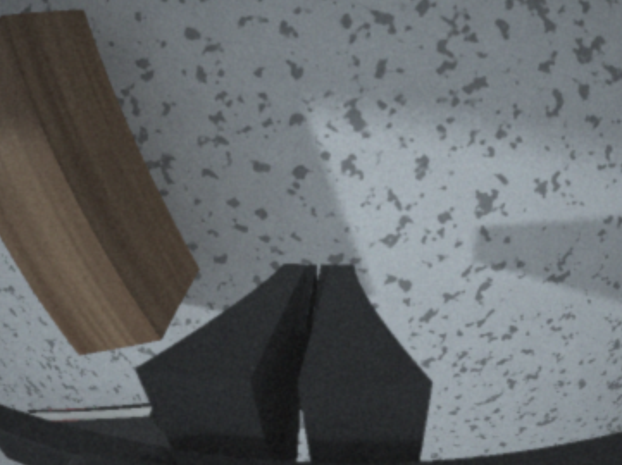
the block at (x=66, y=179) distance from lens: 9.3 centimeters
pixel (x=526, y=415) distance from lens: 17.3 centimeters
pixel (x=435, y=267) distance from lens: 13.7 centimeters
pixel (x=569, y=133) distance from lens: 11.0 centimeters
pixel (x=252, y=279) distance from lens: 14.6 centimeters
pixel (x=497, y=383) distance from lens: 16.2 centimeters
